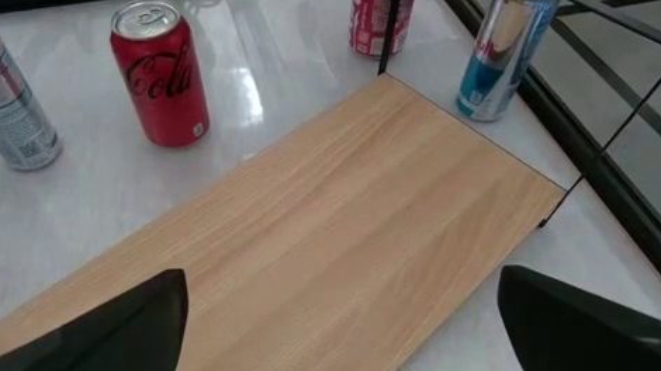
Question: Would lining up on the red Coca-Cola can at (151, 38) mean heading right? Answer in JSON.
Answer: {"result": false}

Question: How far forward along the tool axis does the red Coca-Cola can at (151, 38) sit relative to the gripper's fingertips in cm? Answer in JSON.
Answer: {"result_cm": 28.0}

